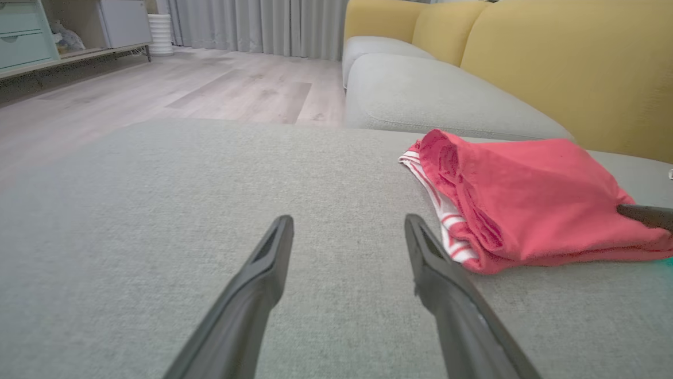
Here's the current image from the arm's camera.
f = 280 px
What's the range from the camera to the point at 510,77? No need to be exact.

104cm

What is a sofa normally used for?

It is used for sitting or lounging on.

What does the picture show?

A gripper's two dark fingers reach over a grey cushioned surface with folded red fabric on it, in a room with a yellow and grey sofa, a wood-look floor and curtains.

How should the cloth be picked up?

Pinch a folded edge gently and lift slowly so it doesn't snag or unfold.

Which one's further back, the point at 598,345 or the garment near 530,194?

The garment near 530,194

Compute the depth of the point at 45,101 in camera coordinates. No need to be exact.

151cm

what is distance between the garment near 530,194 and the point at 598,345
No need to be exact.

12cm

